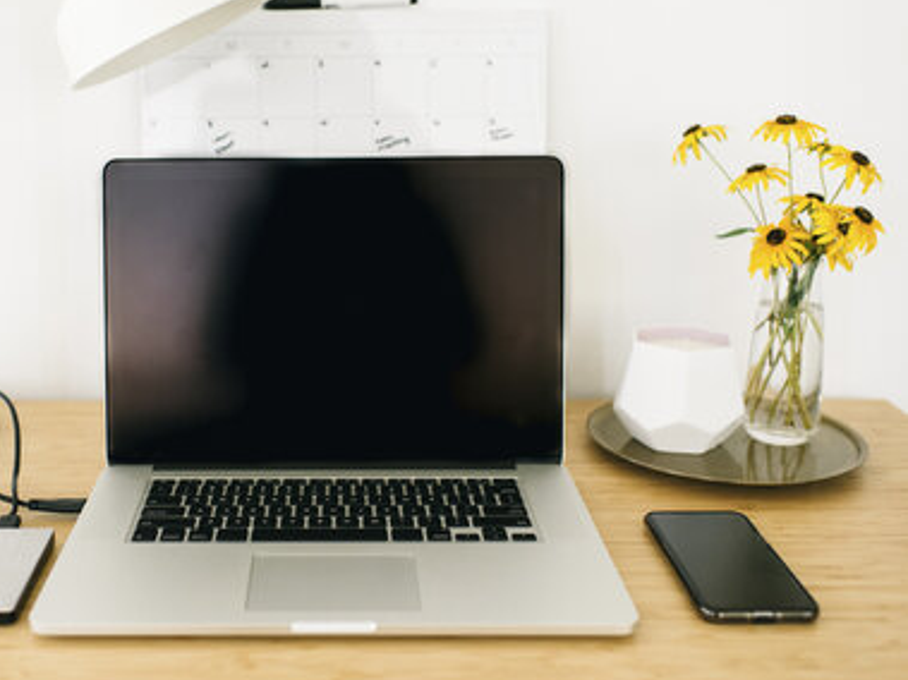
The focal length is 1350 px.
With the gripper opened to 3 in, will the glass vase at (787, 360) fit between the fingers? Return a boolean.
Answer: True
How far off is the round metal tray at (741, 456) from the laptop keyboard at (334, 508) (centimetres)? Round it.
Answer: 33
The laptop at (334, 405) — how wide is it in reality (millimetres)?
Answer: 362
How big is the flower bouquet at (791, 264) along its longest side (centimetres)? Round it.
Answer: 26
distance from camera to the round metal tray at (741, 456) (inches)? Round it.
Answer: 41
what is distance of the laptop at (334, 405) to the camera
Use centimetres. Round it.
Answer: 104
